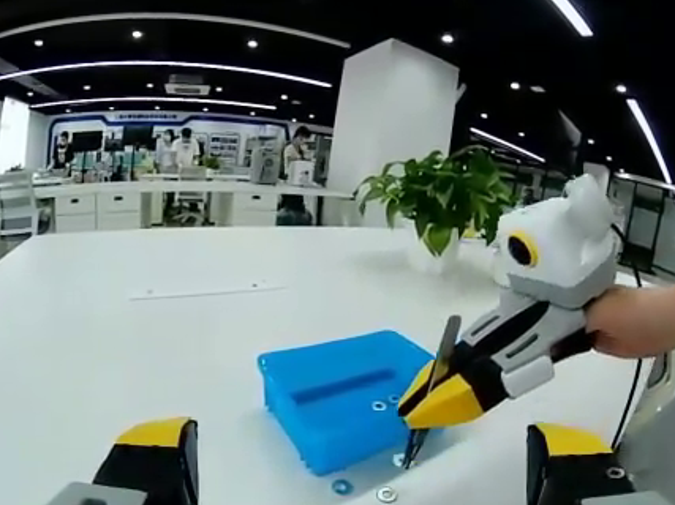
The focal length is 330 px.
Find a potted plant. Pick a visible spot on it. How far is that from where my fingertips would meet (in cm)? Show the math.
Where the fingertips would meet: at (377, 420), depth ≈ 11.6 cm
Potted plant: at (441, 194), depth ≈ 69.9 cm
Forward = object depth − fingertip depth = 69.9 − 11.6 = 58.3 cm
Right of the fingertips ≈ 15.7 cm
Down from the fingertips ≈ -20.9 cm
Total distance = √(forward² + right² + down²) = √(58.3² + 15.7² + (-20.9)²) = 63.9 cm
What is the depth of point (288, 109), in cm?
495.7
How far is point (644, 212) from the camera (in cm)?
395.6
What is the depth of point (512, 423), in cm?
30.4
